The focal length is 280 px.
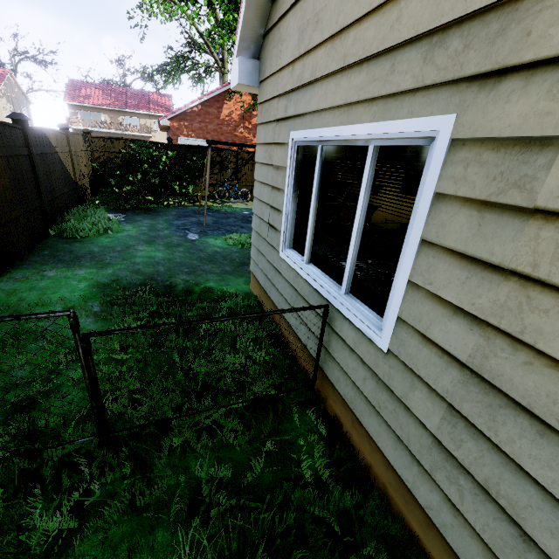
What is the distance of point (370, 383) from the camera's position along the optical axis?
6.77 ft

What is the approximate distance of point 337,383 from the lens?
2484 mm

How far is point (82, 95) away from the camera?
125ft

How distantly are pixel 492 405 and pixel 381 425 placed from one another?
89 centimetres

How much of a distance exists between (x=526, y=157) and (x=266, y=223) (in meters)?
3.10

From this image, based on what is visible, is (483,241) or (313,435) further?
(313,435)

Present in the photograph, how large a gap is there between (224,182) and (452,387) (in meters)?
13.4

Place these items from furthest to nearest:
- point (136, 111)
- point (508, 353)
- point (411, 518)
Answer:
point (136, 111) → point (411, 518) → point (508, 353)

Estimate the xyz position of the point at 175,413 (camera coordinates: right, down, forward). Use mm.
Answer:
(-946, 1225, 2555)

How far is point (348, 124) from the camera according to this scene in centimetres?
208

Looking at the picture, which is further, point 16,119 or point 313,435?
point 16,119

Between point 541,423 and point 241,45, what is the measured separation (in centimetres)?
470

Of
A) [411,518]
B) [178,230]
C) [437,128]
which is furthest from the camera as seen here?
[178,230]

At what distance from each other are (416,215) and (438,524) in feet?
5.76

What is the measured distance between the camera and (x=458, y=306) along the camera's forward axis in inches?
55.1

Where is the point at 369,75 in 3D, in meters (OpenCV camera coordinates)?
(0.59, -1.35, 1.85)

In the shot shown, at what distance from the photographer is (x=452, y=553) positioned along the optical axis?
5.08 ft

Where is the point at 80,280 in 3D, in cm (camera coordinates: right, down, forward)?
(-321, 2, 452)

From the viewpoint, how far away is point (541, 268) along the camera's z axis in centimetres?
106

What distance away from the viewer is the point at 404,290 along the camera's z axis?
5.55ft

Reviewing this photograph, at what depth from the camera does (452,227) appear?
139 cm

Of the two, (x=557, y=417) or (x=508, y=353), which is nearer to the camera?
(x=557, y=417)

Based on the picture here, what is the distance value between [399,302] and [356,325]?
494 mm
